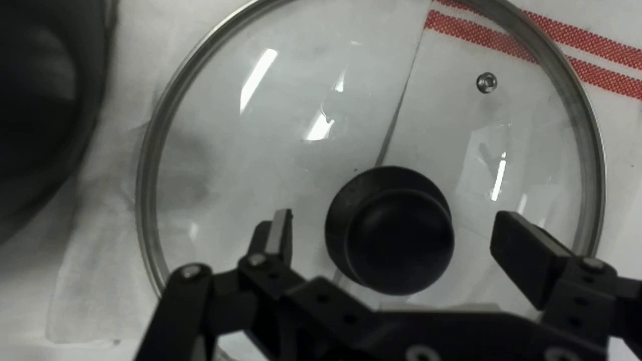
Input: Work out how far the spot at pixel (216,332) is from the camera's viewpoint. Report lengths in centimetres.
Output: 11.0 cm from the camera.
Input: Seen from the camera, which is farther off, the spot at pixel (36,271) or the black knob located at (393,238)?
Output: My answer is the spot at pixel (36,271).
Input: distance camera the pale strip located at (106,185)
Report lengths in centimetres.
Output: It's about 19.9 cm away.
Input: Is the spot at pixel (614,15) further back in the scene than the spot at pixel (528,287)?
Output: Yes.
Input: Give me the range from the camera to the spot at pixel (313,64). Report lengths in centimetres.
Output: Around 19.6 cm.
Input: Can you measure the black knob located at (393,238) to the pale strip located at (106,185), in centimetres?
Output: About 15.5 cm.
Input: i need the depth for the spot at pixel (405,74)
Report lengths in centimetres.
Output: I'd say 19.8 cm.
